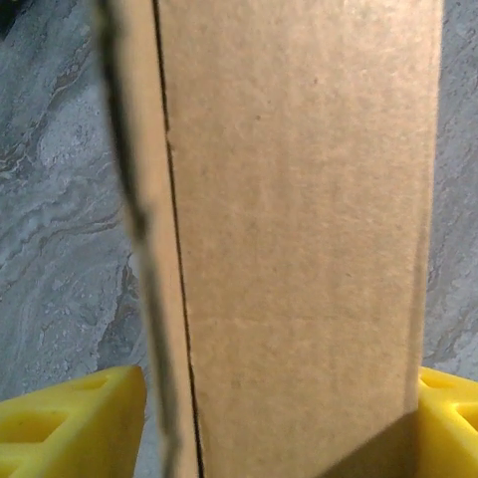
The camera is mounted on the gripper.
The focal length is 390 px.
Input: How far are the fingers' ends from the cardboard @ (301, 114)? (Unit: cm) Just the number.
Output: 6.4
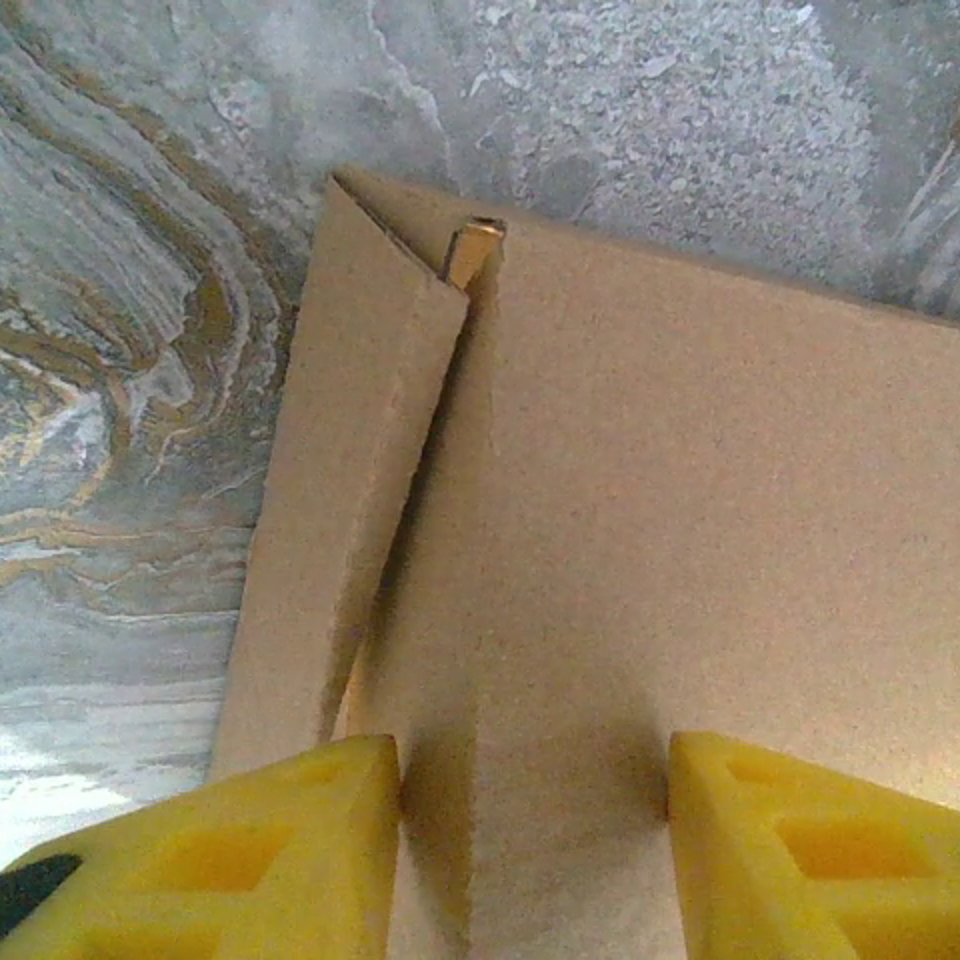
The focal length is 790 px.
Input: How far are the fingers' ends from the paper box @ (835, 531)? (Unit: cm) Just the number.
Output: 5.2
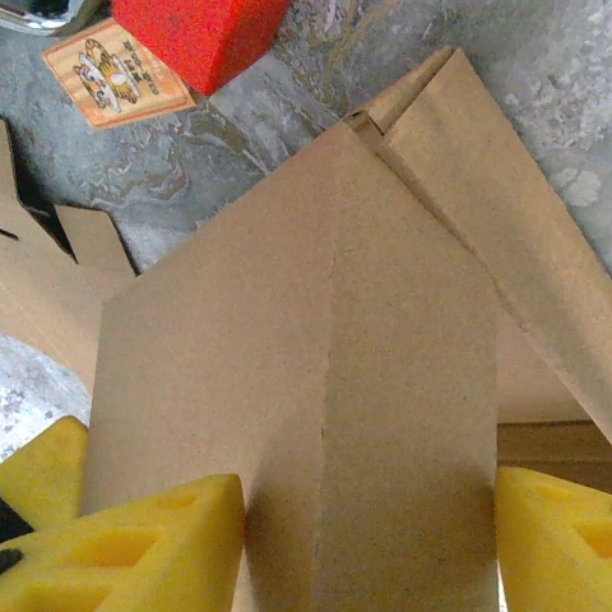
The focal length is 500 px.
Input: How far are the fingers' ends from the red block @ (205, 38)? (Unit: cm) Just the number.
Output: 10.5
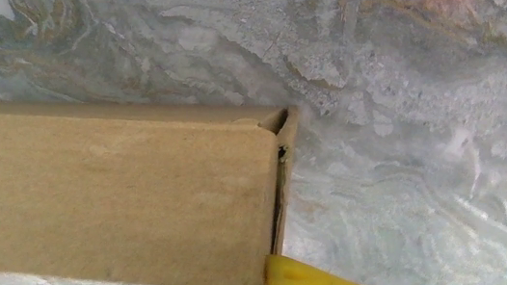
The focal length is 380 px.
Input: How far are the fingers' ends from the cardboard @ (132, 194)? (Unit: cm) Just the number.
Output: 3.7
